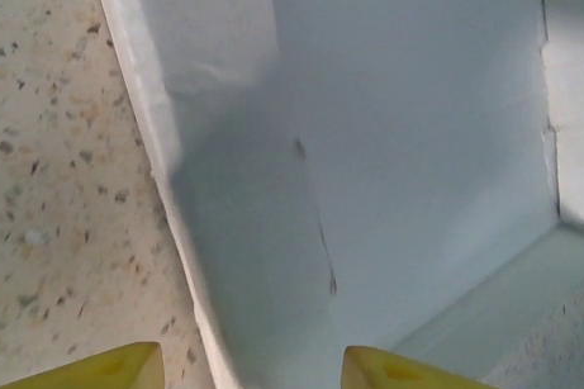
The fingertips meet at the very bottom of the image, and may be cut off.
Are my finger tips less than 5.2 cm off from the paper box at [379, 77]? (Y/N)
N

